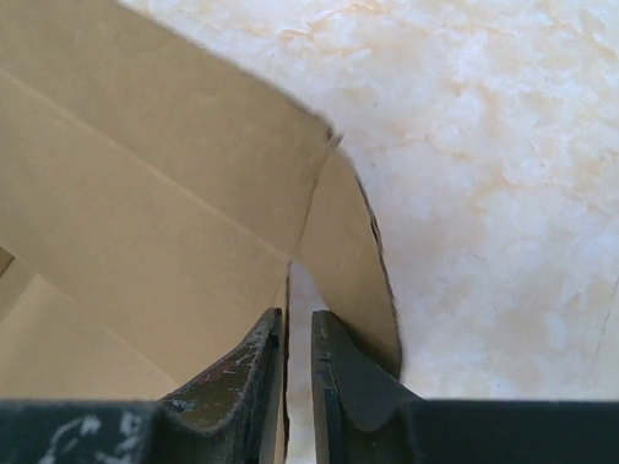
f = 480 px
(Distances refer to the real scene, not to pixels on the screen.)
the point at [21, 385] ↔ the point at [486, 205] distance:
36.0 centimetres
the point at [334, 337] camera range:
11.5 centimetres
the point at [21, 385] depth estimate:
32.9 centimetres
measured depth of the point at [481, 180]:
36.4 centimetres
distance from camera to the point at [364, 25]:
41.0 centimetres
